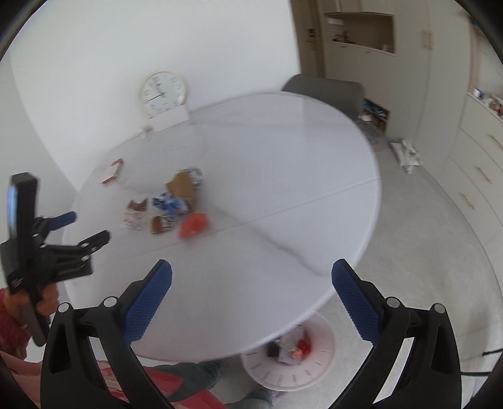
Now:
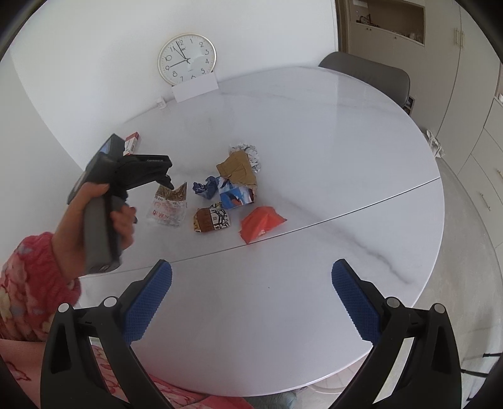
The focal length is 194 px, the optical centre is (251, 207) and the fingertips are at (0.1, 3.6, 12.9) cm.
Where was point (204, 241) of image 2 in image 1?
[155, 240]
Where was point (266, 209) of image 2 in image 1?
[198, 215]
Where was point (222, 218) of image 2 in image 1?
[169, 223]
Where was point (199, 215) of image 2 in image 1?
[154, 221]
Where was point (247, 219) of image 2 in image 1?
[184, 223]
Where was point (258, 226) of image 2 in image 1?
[190, 228]
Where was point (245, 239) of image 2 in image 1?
[182, 238]
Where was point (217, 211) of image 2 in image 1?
[166, 218]
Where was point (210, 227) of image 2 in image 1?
[161, 230]
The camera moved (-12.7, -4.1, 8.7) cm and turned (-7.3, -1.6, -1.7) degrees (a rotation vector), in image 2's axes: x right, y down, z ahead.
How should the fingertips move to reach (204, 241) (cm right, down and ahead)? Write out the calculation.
Match in image 1: (155, 240)
Lens distortion: too large to triangulate
Estimated depth ≈ 32.7 cm
Right of the camera ≈ -8.1 cm
Down from the camera ≈ 5.9 cm
From the fingertips = (right, down, depth) - fingertips = (-8.1, 5.9, 32.7) - (0.1, 3.6, 12.9) = (-8.2, 2.3, 19.8) cm
Between the fingers? no
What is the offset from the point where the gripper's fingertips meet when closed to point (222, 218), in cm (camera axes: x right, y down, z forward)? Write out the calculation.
Match in image 1: (169, 223)
Lens distortion: too large to triangulate
Estimated depth ≈ 33.4 cm
Right of the camera = (x - centre x) × depth / focal length = (222 - 251) × 33.4 / 194 = -5.0 cm
Down from the camera = (y - centre y) × depth / focal length = (218 - 207) × 33.4 / 194 = 1.9 cm
From the fingertips = (right, down, depth) - fingertips = (-5.0, 1.9, 33.4) - (0.1, 3.6, 12.9) = (-5.1, -1.7, 20.5) cm
Between the fingers? no
